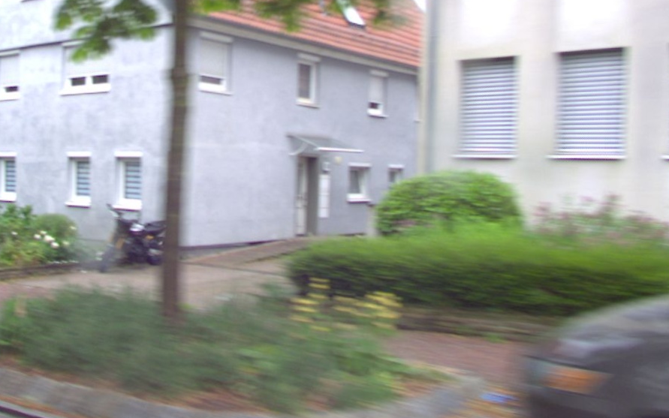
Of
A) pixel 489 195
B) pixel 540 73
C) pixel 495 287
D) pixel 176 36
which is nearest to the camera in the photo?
pixel 176 36

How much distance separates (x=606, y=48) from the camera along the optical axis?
1207cm

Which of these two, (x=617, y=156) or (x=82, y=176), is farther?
(x=82, y=176)

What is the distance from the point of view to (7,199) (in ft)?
61.4

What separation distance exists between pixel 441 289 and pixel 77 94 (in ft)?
38.9

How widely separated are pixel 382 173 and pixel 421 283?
14.7 m

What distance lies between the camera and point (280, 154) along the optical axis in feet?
62.0

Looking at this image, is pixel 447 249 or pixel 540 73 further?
pixel 540 73

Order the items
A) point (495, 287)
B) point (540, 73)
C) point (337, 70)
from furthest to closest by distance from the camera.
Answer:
point (337, 70) → point (540, 73) → point (495, 287)

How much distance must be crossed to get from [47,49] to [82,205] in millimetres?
3958

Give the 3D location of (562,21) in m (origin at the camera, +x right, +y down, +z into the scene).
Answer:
(3.32, -2.74, 12.20)

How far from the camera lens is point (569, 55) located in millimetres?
12364

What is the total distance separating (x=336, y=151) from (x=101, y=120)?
593cm

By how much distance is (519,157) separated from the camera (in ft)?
41.2

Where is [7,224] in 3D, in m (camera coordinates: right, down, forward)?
(-7.18, 0.36, 15.54)

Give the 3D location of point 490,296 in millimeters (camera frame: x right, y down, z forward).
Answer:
(1563, 881, 8325)

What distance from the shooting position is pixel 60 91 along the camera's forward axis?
685 inches

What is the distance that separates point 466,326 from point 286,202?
37.2 ft

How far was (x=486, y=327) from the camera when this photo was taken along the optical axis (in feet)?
26.6

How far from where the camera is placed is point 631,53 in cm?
1193

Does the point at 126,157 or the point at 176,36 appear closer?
the point at 176,36

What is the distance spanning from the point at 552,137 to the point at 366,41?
449 inches

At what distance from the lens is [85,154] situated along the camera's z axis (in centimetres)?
1697
